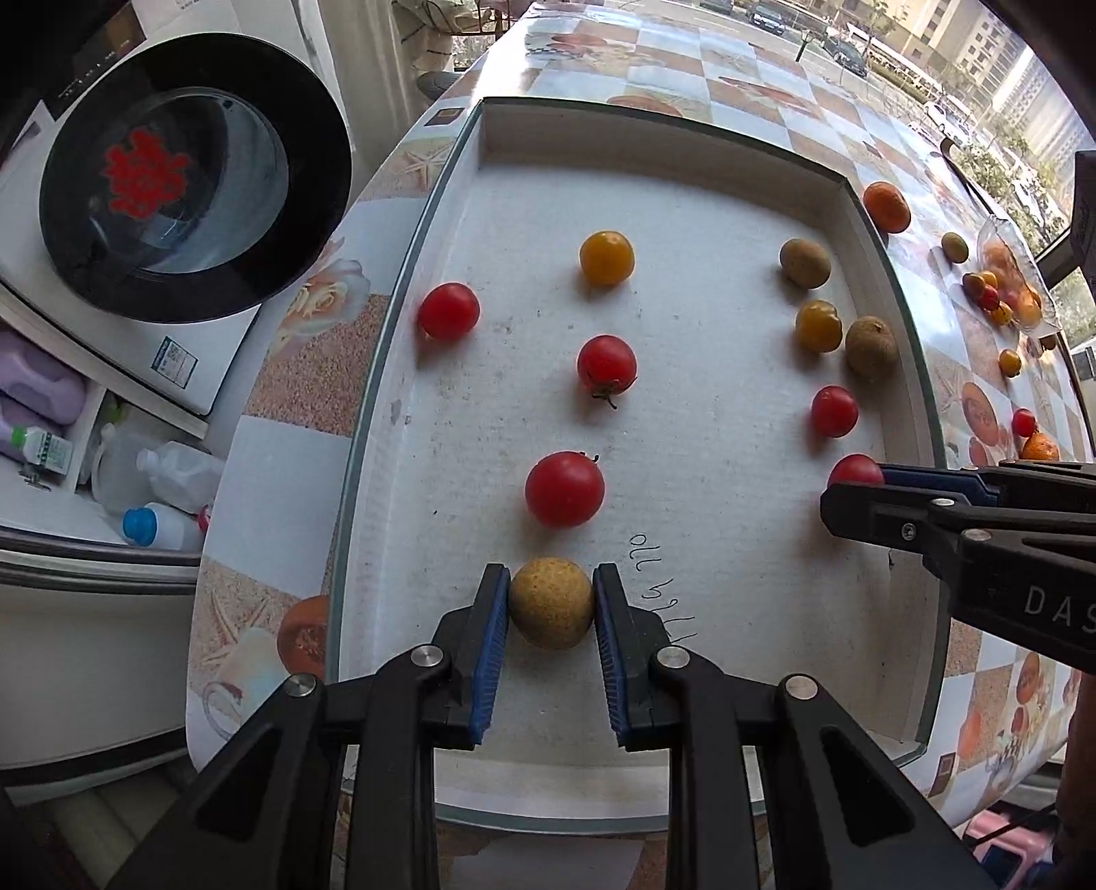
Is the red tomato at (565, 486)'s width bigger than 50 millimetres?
No.

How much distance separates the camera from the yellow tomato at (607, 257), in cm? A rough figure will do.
Around 14 centimetres.

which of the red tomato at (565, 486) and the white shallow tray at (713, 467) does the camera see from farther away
The white shallow tray.

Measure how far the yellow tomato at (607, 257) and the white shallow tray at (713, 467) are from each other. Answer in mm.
Around 86 millimetres.

